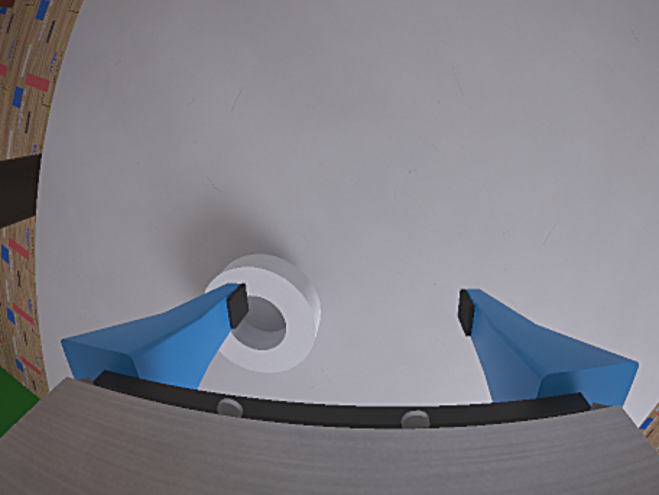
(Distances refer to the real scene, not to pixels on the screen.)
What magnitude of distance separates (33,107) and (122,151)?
1.109 m

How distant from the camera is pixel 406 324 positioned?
191mm

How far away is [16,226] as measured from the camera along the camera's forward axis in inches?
37.56

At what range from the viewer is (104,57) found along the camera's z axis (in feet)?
0.537

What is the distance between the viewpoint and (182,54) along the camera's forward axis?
0.160 metres

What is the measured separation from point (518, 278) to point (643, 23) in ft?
0.567

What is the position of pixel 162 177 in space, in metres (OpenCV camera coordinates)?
(-0.092, -0.037, 0.181)

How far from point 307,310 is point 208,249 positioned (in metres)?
0.065

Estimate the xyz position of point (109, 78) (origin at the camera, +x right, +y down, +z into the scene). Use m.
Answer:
(-0.131, -0.094, 0.167)

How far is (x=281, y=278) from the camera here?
6.68 inches

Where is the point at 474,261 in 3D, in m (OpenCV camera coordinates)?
(0.075, 0.007, 0.176)

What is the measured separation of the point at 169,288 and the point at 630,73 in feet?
0.963

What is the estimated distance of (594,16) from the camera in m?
0.126

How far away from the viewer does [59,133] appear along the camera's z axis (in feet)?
0.593

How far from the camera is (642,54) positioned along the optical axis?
12.6cm

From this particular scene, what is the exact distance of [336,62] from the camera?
0.154 meters
